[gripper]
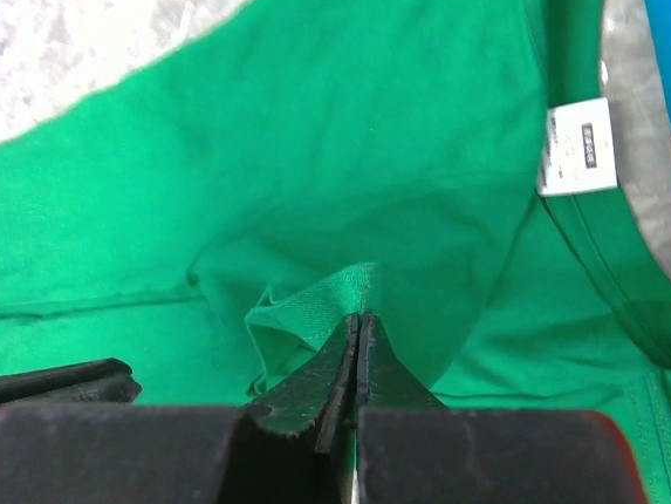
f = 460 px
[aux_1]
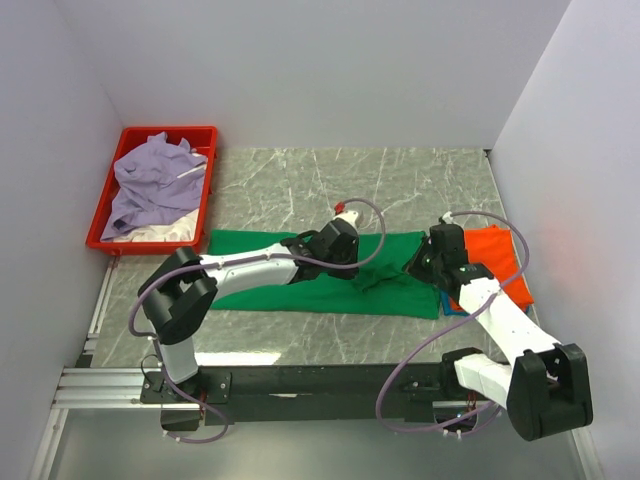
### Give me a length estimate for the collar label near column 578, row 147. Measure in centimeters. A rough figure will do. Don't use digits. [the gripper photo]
Three centimetres

